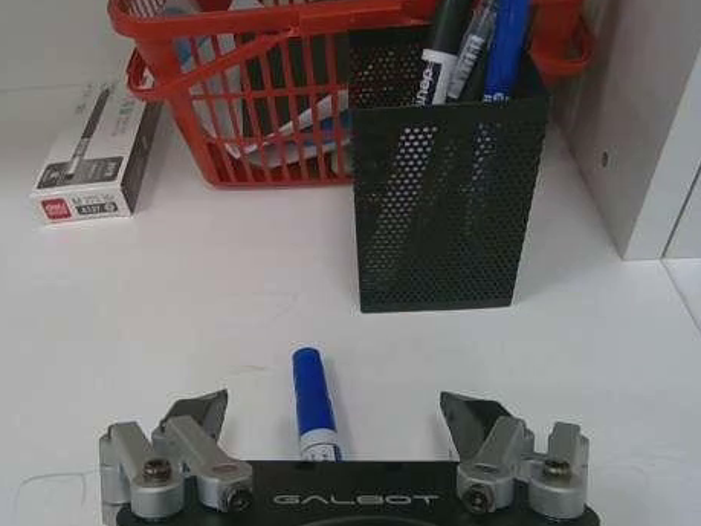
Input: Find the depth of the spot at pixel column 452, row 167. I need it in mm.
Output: about 235 mm
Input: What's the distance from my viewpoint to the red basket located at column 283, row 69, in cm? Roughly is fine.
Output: about 30 cm
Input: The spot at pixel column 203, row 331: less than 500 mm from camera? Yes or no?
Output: yes
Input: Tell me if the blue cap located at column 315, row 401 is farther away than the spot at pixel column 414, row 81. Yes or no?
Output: no
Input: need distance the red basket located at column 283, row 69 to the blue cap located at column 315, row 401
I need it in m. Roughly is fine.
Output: about 0.16 m
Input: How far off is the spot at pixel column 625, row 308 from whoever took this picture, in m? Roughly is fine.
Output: about 0.29 m
